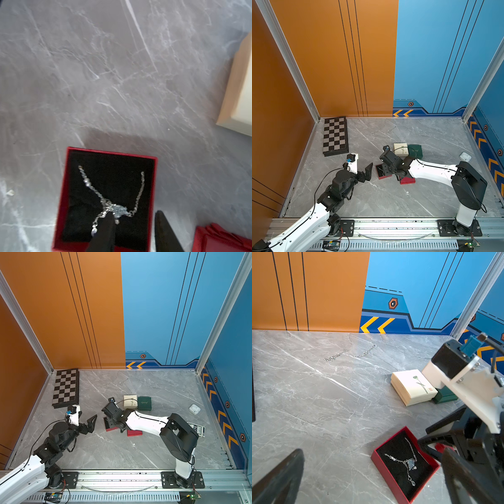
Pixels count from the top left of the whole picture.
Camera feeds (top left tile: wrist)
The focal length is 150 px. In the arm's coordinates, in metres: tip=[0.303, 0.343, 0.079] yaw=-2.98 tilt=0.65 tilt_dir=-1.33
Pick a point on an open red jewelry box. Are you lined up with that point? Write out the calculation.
Open red jewelry box: pixel (63, 200)
Where the gripper would land, going straight down: (138, 202)
Gap right in the image ≈ -0.064 m
Gap up in the image ≈ 0.002 m
Image right, in the arm's axes = (cos(yaw), sin(yaw)) = (cos(-2.98), sin(-2.98)) = (-0.987, -0.161)
Image up, in the arm's axes = (-sin(yaw), cos(yaw)) = (0.161, -0.987)
Move = gap right × image right + gap up × image up = -0.064 × (-0.987, -0.161) + 0.002 × (0.161, -0.987) = (0.063, 0.008) m
Goal = tip + move = (0.303, 0.343) + (0.063, 0.008) = (0.366, 0.351) m
Distance to move = √(0.063² + 0.008²) = 0.064 m
Lined up (within 0.02 m)? 0.064 ≥ 0.02, so no
